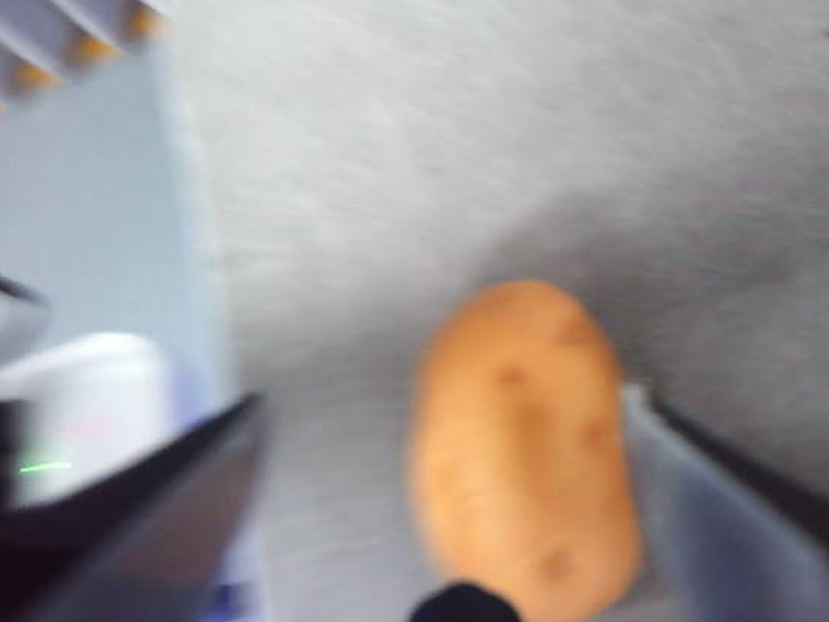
**Question for the scene: gripper goes 0.97 centimetres ahead in its facing direction — is the potato seen at (524, 450) still beyond it? (yes/no)**
Yes.

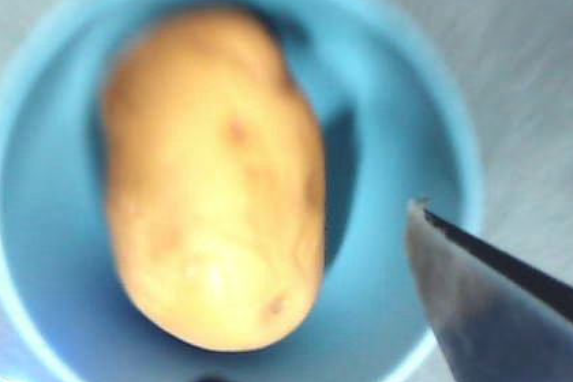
**Question for the scene: gripper goes 2 centimetres ahead in its facing direction — is the blue bowl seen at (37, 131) still beyond it? (yes/no)**
Yes.

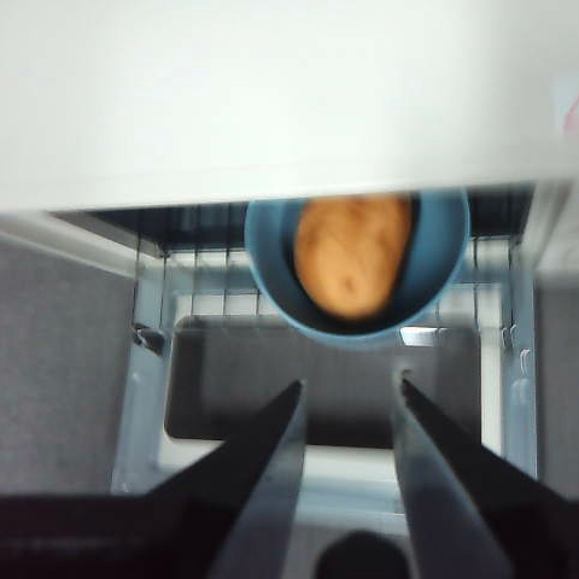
**Question for the scene: gripper goes 40 centimetres ahead in its facing direction — is the bowl seen at (445, 241) still beyond it? (yes/no)**
No.

